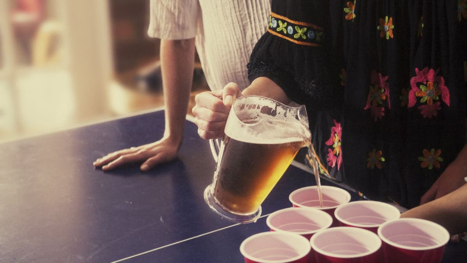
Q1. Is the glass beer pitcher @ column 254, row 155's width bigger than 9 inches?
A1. No

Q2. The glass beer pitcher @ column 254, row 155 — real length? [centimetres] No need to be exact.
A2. 20

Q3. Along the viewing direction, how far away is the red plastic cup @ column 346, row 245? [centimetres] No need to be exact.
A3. 124

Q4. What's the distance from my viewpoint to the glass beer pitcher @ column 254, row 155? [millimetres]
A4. 1295

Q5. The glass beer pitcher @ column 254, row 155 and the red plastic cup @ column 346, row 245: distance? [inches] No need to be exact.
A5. 7

